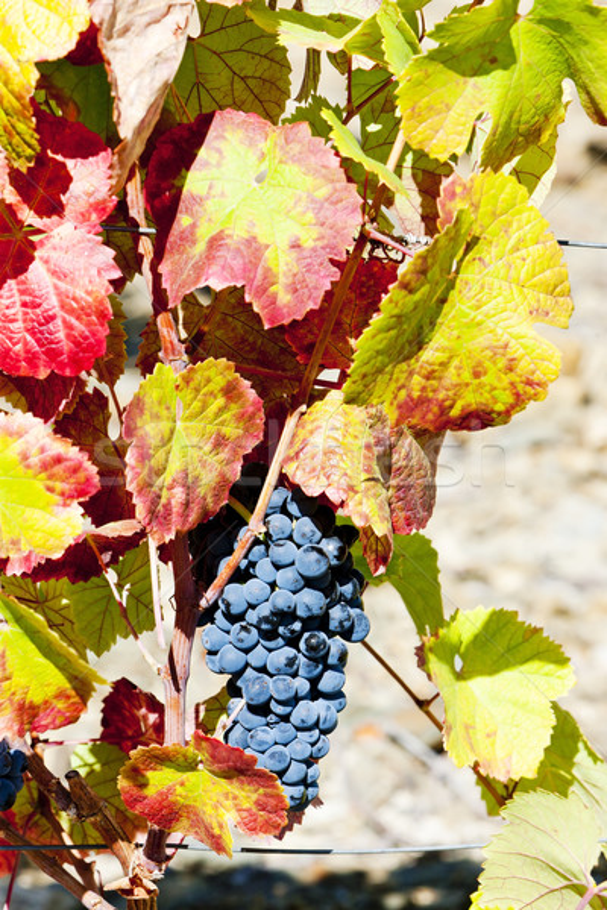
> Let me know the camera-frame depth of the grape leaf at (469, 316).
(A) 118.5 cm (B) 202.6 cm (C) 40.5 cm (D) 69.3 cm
(D)
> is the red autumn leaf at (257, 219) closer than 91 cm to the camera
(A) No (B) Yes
(B)
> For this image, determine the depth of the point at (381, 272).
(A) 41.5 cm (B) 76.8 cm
(B)
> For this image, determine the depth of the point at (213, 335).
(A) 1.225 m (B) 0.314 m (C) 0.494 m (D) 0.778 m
(D)
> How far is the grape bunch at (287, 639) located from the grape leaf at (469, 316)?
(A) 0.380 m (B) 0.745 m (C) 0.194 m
(C)
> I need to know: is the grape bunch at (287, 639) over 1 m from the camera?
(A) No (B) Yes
(A)
